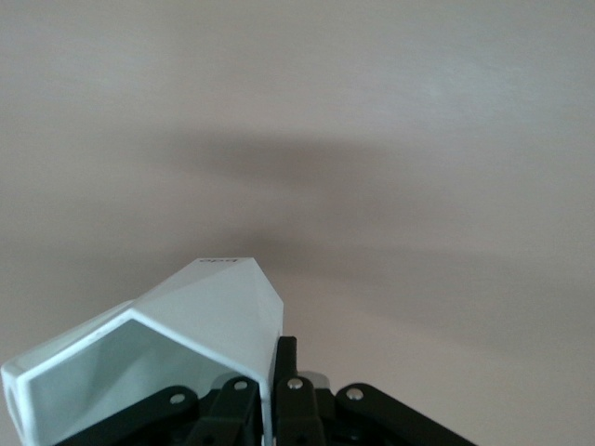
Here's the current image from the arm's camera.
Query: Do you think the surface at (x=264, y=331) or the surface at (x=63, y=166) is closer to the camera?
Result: surface at (x=264, y=331)
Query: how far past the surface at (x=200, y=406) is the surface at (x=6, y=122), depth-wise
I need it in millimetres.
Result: 221
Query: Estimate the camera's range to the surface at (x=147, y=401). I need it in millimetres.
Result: 108
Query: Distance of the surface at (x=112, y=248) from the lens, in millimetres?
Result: 348
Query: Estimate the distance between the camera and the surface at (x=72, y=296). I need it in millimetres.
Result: 374
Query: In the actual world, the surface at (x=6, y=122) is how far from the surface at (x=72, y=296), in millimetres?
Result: 180
